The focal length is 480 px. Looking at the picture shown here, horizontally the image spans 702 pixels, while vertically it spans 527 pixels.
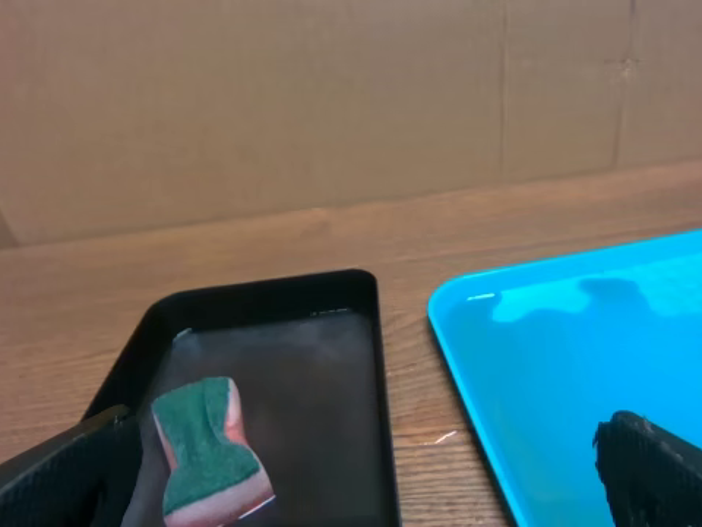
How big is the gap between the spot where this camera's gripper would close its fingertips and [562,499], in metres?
0.199

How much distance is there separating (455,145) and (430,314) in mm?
299

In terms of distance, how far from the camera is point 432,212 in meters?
0.564

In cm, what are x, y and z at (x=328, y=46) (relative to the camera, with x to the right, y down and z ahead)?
(-2.5, -24.7, 54.0)

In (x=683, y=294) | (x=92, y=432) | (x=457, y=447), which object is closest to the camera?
(x=92, y=432)

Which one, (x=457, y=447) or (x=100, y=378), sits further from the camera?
(x=100, y=378)

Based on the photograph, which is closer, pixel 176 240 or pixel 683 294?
pixel 683 294

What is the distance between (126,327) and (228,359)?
135mm

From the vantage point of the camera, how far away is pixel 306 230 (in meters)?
0.577

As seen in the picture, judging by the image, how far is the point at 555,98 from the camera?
0.559m

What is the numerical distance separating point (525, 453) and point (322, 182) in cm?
43.6

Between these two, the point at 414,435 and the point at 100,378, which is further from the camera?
the point at 100,378

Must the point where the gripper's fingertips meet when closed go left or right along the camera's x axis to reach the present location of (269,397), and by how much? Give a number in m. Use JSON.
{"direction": "left", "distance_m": 0.060}

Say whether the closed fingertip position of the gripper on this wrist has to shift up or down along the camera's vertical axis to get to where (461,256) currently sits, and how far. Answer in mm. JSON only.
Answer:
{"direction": "up", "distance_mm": 40}

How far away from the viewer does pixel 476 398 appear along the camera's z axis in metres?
0.304

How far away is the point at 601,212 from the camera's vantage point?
499 millimetres

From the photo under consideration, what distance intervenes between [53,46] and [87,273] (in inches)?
10.27

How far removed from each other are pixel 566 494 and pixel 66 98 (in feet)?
2.129

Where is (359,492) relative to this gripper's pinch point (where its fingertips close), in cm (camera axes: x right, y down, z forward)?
(0.1, 9.2, 16.6)

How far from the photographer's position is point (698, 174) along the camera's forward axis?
0.544 metres

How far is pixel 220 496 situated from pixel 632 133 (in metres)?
0.604

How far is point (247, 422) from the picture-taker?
1.043 ft

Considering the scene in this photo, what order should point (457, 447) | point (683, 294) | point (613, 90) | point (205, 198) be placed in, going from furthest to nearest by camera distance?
point (205, 198) → point (613, 90) → point (683, 294) → point (457, 447)

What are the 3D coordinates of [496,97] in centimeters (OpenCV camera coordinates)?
(17.5, -19.9, 56.1)

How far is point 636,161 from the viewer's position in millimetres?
592

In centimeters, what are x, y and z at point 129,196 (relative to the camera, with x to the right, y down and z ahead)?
(-29.2, -8.8, 63.9)

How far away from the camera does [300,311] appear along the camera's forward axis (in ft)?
1.334
